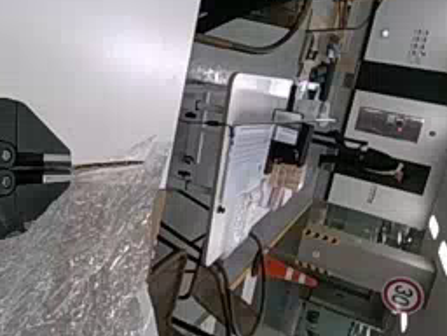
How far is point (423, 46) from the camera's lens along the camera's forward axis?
8.39 meters

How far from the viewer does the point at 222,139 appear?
3.498 feet

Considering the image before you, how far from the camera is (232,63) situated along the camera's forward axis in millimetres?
2982

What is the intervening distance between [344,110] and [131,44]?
9.50 metres

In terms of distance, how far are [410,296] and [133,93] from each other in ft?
15.96

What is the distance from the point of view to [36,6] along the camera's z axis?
1.074ft

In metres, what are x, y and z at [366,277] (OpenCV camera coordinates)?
(2.965, 2.278, 7.858)

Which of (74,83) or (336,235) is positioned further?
(336,235)

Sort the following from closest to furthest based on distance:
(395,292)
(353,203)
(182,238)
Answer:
1. (182,238)
2. (395,292)
3. (353,203)

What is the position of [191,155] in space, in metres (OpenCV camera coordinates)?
(-0.206, -0.084, 2.415)

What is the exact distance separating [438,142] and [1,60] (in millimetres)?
9832

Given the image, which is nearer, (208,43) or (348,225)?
(208,43)

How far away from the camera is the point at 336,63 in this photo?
5358mm

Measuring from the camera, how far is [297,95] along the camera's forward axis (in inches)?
58.69

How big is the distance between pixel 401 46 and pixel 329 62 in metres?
4.43

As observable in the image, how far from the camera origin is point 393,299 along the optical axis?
14.826 feet

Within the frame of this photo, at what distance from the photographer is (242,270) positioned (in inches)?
189.67
